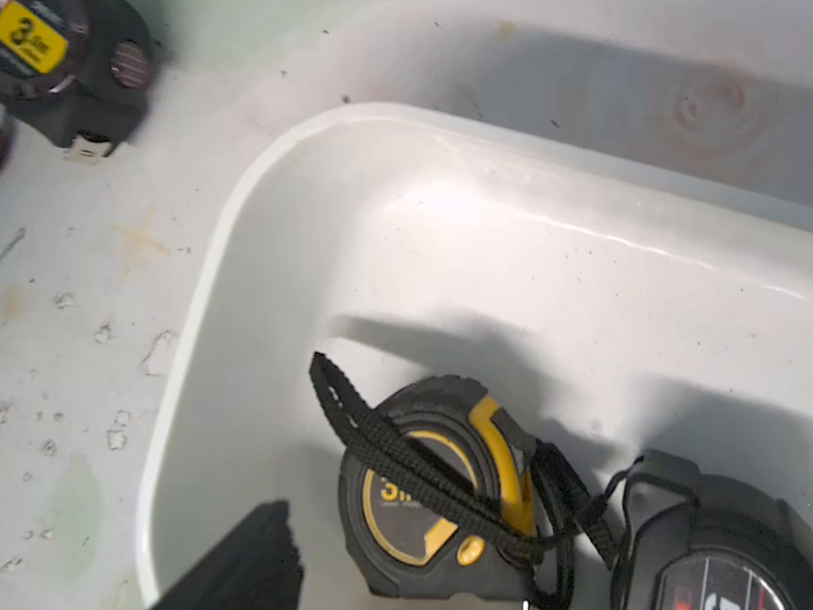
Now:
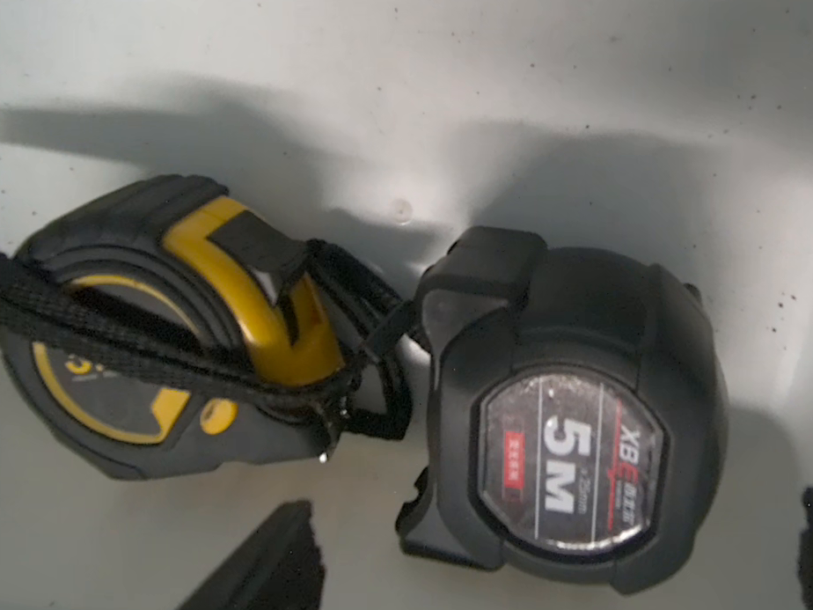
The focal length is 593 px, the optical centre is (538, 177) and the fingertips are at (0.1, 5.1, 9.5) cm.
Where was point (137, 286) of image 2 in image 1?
[447, 443]
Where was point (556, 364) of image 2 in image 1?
[720, 550]
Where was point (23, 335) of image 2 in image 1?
[364, 464]
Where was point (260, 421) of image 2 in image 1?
[496, 560]
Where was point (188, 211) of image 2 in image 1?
[478, 400]
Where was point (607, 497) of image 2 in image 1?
out of view
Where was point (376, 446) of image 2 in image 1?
out of view
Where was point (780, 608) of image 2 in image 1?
out of view
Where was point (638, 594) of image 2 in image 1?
out of view
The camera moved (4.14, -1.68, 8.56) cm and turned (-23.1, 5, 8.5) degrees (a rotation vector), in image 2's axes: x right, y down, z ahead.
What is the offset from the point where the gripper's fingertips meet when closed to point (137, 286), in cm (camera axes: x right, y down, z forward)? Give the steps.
In image 1: (447, 443)
Lens distortion: small
With the camera's turn undone = (447, 443) rotated by (23.1, -5, -8.5) degrees = (424, 203)
Shift in x = 424 − 137 = 287 px
Pixels from centre = 424 − 538 = -114 px
Depth = (focal length × move right − pixels from centre × move ahead) ÷ shift = (593 × 4.14 − (-114) × 8.56) ÷ 287 = (2455.02 − (-975.84)) ÷ 287 = 3430.86 ÷ 287 = 12.0 cm
Right of the camera = (x − centre x) × depth ÷ focal length = (137 − 538) × 12.0 ÷ 593 = -8.1 cm
Down from the camera = (y − centre y) × depth ÷ focal length = (286 − 177) × 12.0 ÷ 593 = 2.2 cm
From the fingertips = (right, down, depth) − fingertips = (-8.1, 2.2, 12.0) − (0.1, 5.1, 9.5) = (-8.2, -2.9, 2.5) cm
Between the fingers? no
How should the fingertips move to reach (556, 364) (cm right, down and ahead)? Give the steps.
In image 1: (720, 550)
Lens distortion: small, but non-square pixels can throw off triangulation
Depth by eye ≈ 11.2 cm
Right of the camera ≈ 0.3 cm
Down from the camera ≈ 3.3 cm
From the fingertips = (right, down, depth) − fingertips = (0.3, 3.3, 11.2) − (0.1, 5.1, 9.5) = (0.2, -1.8, 1.7) cm
Between the fingers? no
